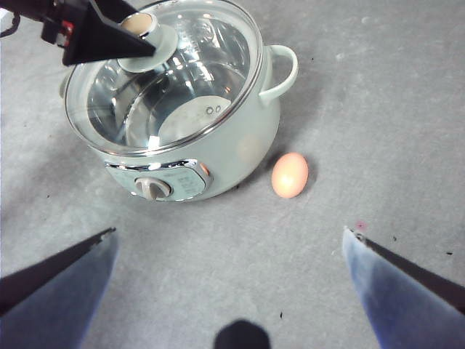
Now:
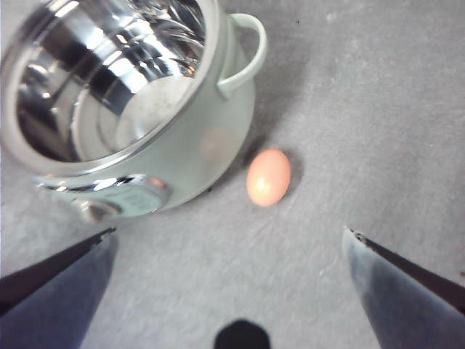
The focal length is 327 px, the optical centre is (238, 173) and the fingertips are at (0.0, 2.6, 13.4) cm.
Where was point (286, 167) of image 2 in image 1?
[305, 168]
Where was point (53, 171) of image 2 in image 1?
[115, 151]
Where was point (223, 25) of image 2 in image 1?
[264, 51]
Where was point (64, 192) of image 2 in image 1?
[125, 170]
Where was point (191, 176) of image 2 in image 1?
[229, 169]
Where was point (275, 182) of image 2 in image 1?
[296, 179]
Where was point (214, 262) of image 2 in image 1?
[242, 244]
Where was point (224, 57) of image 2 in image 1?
[265, 74]
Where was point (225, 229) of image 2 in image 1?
[251, 218]
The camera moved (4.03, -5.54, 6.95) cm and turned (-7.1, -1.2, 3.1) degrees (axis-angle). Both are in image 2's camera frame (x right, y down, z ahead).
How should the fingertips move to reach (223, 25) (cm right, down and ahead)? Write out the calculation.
Same point in image 1: (264, 51)
Lens distortion: small
Without the rotation = (264, 51) rotated by (7.1, 1.2, -3.1) degrees = (264, 1)
Parallax in x = 264 - 223 = 41 px
Pixels from centre = 264 - 238 = 26 px
Depth = (focal length * move right - pixels from centre * move ahead) / parallax = (327 * 4.03 - 26 * 6.95) / 41 = (1317.81 - 180.7) / 41 = 1137.11 / 41 = 27.7 cm
Right of the camera = (x - centre x) * depth / focal length = (223 - 238) * 27.7 / 327 = -1.3 cm
Down from the camera = (y - centre y) * depth / focal length = (25 - 173) * 27.7 / 327 = -12.5 cm
Offset = (right, down, depth) - fingertips = (-1.3, -12.5, 27.7) - (0.0, 2.6, 13.4) = (-1.3, -15.1, 14.3) cm
Between the fingers? no
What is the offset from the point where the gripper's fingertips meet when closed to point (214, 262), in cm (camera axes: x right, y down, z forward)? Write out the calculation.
Same point in image 1: (242, 244)
Lens distortion: small
Without the rotation = (242, 244) rotated by (7.1, 1.2, -3.1) degrees = (251, 202)
Parallax in y = 202 - 262 = -60 px
Pixels from centre = 202 - 173 = 29 px
Depth = (focal length * move down - pixels from centre * move ahead) / parallax = (327 * (-5.54) - 29 * 6.95) / (-60) = (-1811.58 - 201.55) / (-60) = -2013.13 / (-60) = 33.6 cm
Right of the camera = (x - centre x) * depth / focal length = (214 - 238) * 33.6 / 327 = -2.5 cm
Down from the camera = (y - centre y) * depth / focal length = (262 - 173) * 33.6 / 327 = 9.1 cm
Offset = (right, down, depth) - fingertips = (-2.5, 9.1, 33.6) - (0.0, 2.6, 13.4) = (-2.5, 6.5, 20.2) cm
Between the fingers? no
